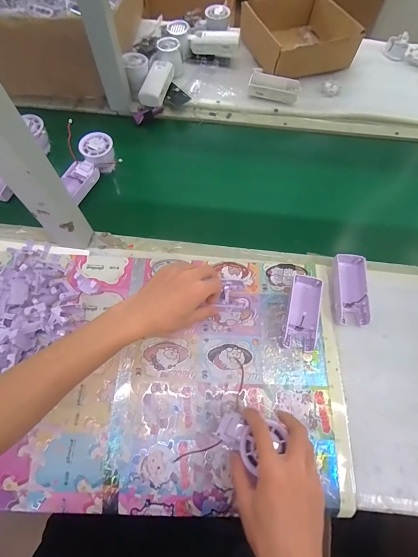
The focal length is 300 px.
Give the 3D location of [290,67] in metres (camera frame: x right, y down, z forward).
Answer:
(0.175, -0.451, 0.632)

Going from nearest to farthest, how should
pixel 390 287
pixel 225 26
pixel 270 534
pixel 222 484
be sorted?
1. pixel 270 534
2. pixel 222 484
3. pixel 390 287
4. pixel 225 26

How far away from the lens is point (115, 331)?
324mm

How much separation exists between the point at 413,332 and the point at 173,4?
1.38 meters

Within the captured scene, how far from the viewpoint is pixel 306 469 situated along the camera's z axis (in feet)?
0.99

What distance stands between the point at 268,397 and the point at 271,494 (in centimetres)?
12.8

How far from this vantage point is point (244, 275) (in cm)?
47.1

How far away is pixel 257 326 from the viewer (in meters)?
0.44

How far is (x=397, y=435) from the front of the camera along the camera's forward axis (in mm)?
398

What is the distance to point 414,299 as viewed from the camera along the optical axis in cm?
46.3

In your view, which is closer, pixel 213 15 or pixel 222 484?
pixel 222 484

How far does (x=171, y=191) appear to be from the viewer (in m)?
0.64

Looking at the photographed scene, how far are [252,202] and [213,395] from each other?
48.8 cm

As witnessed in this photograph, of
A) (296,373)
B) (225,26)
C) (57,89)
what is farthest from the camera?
(225,26)

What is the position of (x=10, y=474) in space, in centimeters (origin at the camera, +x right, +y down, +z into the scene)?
(-24.6, 24.3, 36.6)

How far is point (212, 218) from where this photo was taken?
674 millimetres

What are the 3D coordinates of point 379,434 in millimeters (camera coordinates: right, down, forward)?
(230, 210, 398)

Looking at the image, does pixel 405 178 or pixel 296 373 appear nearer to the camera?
pixel 296 373

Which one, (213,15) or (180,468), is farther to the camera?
(213,15)

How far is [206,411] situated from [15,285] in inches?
12.45

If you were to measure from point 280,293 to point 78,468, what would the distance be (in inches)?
14.15

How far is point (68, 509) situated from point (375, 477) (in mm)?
386

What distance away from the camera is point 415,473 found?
0.38 meters
